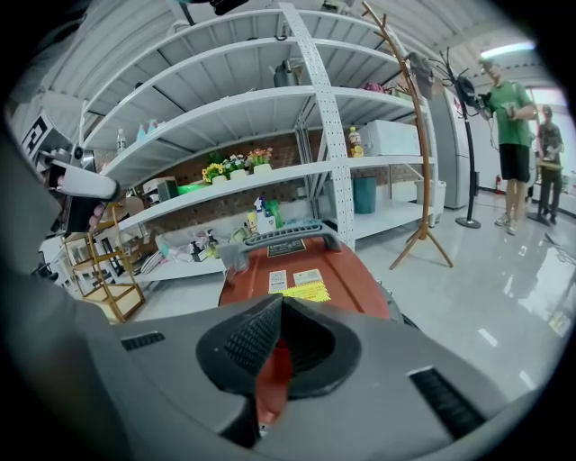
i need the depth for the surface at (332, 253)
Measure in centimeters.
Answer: 18.2 cm
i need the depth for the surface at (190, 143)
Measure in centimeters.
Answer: 82.5 cm
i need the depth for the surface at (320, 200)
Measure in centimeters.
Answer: 128.5 cm
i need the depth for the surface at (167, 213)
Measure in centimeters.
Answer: 122.5 cm
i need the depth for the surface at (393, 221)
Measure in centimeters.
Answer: 82.2 cm
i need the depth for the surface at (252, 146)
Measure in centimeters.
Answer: 113.1 cm
